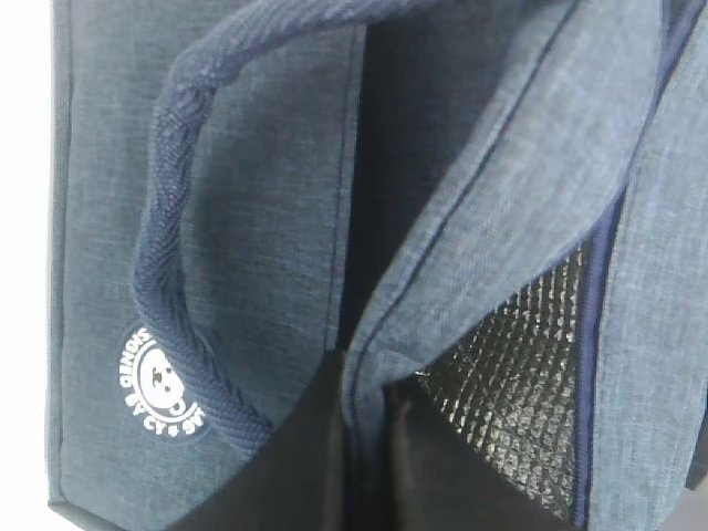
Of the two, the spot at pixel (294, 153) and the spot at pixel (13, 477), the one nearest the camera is the spot at pixel (294, 153).
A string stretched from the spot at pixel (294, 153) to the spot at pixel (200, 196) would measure 3 centimeters.
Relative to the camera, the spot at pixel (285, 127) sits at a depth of 11 centimeters.
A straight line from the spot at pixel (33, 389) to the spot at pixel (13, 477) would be 4 centimeters long.
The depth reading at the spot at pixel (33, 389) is 23 centimeters.
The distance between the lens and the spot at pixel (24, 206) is 22 centimeters.
